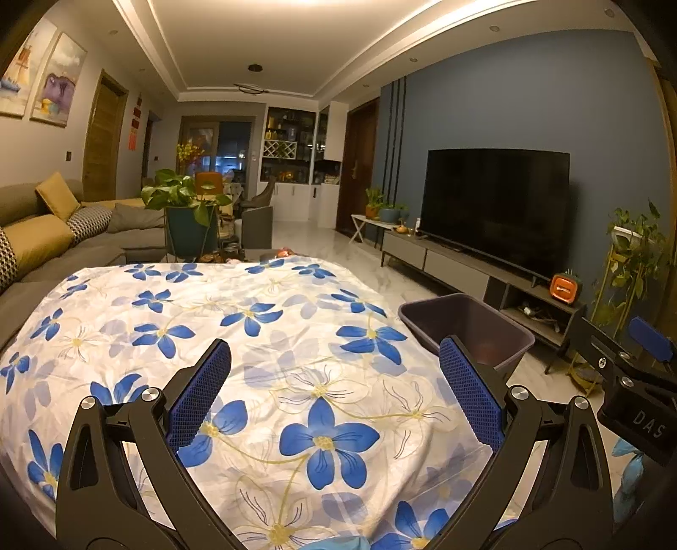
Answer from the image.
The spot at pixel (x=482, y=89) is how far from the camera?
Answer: 1.571 meters
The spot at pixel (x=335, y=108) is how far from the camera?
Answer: 4.057 meters
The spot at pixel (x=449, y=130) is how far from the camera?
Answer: 2.051 meters
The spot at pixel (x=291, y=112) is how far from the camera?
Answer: 4.426 meters
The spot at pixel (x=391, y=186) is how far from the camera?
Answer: 3.101 meters
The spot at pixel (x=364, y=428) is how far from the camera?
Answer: 0.220 meters
